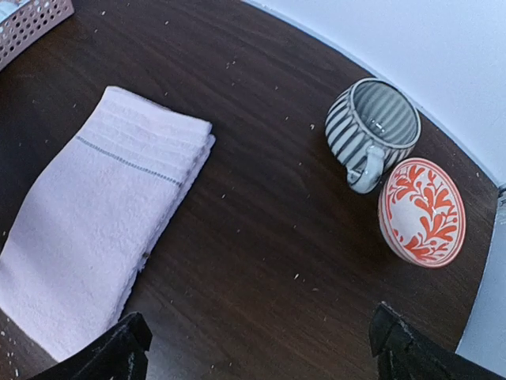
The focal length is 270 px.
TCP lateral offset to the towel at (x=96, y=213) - left: 7 inches
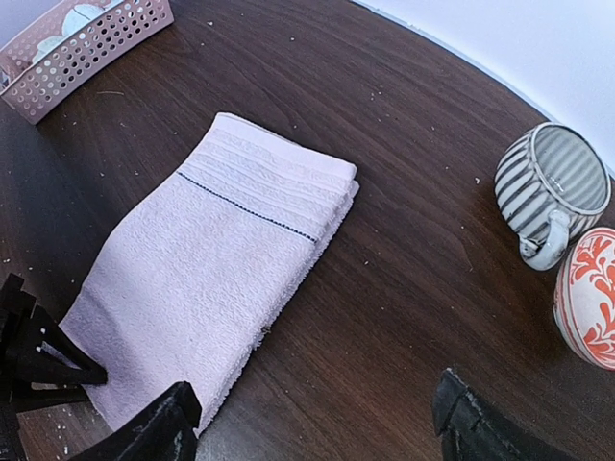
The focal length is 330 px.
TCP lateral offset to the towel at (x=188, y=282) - left: 4 inches
